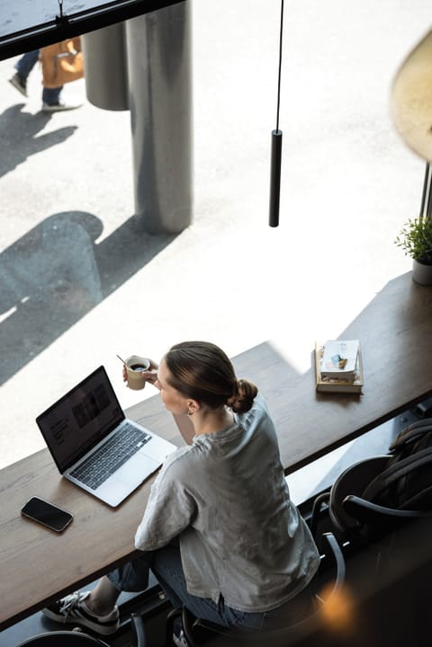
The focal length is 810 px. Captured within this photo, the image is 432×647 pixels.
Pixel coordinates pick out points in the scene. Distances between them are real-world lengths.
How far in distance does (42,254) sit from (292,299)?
1.26 meters

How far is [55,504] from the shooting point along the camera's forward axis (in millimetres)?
2420

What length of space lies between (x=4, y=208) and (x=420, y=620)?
322cm

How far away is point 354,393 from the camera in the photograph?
2.82 metres

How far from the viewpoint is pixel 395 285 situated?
3.34 metres

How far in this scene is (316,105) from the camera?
4055 mm

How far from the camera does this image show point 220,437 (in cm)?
211

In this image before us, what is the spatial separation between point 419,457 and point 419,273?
114 cm

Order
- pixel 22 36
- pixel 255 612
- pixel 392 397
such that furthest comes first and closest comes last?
pixel 392 397 → pixel 255 612 → pixel 22 36

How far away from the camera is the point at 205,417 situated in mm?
2141

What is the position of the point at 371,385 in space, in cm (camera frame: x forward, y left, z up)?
(287, -55, -22)

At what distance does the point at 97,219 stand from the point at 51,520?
5.92 feet

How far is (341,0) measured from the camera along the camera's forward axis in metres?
3.75

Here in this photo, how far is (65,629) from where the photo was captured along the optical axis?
9.30ft

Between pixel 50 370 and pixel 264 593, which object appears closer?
pixel 264 593

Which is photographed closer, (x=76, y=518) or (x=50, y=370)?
(x=76, y=518)

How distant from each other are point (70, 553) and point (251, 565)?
523 mm

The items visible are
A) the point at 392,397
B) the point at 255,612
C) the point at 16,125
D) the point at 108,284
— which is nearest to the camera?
the point at 255,612

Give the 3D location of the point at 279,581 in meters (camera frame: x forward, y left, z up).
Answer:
(2.18, -0.17, -0.70)

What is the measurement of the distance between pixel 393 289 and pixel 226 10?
1420 millimetres

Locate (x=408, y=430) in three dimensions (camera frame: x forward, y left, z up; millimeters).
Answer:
(2707, -644, -360)

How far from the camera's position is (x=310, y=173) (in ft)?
13.9

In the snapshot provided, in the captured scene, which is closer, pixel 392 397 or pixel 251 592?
pixel 251 592
